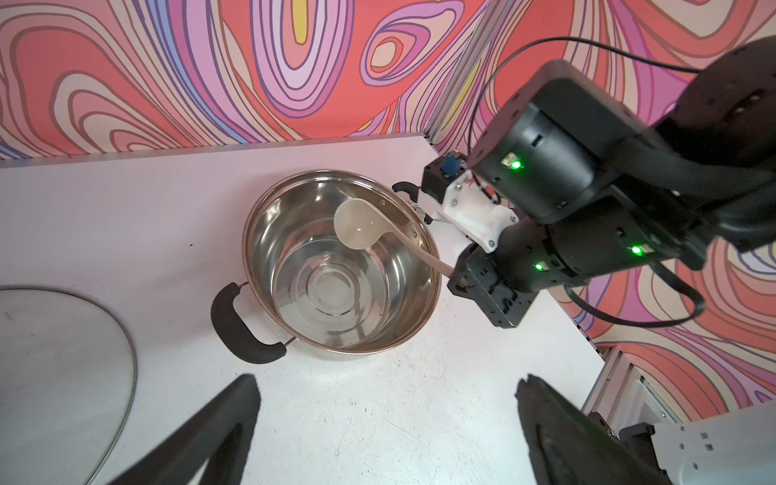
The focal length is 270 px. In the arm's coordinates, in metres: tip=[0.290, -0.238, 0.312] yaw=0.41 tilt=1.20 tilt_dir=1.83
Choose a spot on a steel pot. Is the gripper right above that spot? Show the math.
Steel pot: at (268, 235)
Where the gripper would land: (290, 455)
Error right in the image: about -0.087 m
Error up in the image: about 0.217 m
Image right, in the arm's axes = (cos(yaw), sin(yaw)) = (cos(0.41), sin(0.41)) = (0.917, 0.399)
Image up, in the arm's axes = (-sin(yaw), cos(yaw)) = (-0.399, 0.917)
Move = error right * image right + error up * image up = -0.087 * (0.917, 0.399) + 0.217 * (-0.399, 0.917) = (-0.166, 0.164) m
New position = tip + move = (0.290, -0.238) + (-0.166, 0.164) = (0.124, -0.074) m
Length of the move = sqrt((-0.166)^2 + 0.164^2) = 0.233 m
Lined up (within 0.02 m)? 0.233 >= 0.02, so no
